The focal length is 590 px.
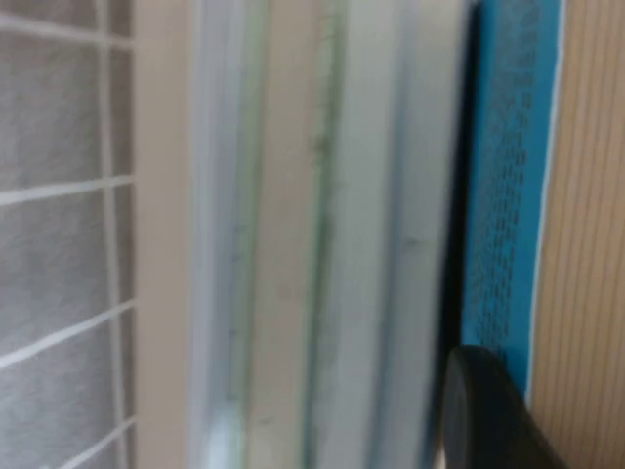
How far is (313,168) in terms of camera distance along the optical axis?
6.32 inches

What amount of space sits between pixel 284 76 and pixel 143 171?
0.058 metres

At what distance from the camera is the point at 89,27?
0.538 feet

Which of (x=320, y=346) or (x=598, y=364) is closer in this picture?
(x=598, y=364)

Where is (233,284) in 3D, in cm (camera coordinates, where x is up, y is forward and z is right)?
(-1.2, 16.5, -2.1)

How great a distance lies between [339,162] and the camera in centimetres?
16.1

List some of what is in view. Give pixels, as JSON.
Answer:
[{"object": "cyan cover", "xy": [503, 195]}]

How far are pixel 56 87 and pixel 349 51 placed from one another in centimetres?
7.7

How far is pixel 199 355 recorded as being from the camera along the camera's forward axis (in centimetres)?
16.3

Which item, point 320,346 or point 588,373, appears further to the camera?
point 320,346

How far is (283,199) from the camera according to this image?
6.41 inches

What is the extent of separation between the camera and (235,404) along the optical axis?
17.1cm

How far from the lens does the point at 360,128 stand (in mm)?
159

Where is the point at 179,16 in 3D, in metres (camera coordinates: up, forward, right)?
(0.066, 0.174, -0.038)

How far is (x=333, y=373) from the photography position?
17.2 cm

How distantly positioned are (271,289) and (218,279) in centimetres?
1.6

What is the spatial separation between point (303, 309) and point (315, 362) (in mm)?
17
